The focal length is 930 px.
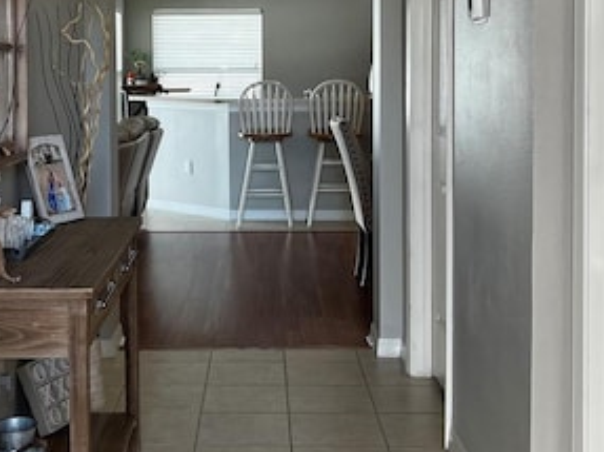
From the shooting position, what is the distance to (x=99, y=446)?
2812 millimetres

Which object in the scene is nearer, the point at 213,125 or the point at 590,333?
the point at 590,333

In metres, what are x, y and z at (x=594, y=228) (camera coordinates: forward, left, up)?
(2.15, -0.65, 0.00)

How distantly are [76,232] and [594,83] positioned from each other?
1514mm

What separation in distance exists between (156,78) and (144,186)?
6.17 m

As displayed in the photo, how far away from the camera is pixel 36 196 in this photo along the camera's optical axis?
281cm

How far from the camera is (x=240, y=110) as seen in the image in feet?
24.6

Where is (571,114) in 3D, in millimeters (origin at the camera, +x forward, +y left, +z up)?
(2189, -624, 263)

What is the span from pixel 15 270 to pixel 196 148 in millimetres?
6128

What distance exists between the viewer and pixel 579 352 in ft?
7.26

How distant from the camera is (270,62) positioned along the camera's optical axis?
12.2m

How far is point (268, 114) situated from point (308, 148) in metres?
0.53

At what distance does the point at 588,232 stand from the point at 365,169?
10.6ft

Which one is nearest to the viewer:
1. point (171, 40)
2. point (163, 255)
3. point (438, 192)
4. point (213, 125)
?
point (438, 192)

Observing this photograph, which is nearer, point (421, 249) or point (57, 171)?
point (57, 171)

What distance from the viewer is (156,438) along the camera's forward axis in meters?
3.37

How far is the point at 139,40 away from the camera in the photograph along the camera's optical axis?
39.6 feet

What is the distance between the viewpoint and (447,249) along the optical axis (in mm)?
3274

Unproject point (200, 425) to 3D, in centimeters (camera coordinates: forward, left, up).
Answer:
(349, 37, -72)

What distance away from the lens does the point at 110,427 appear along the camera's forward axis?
9.81 feet

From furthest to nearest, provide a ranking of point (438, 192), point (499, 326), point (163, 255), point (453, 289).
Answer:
point (163, 255), point (438, 192), point (453, 289), point (499, 326)

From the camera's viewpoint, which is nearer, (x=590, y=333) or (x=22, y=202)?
(x=590, y=333)

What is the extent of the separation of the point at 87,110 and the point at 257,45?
30.1ft
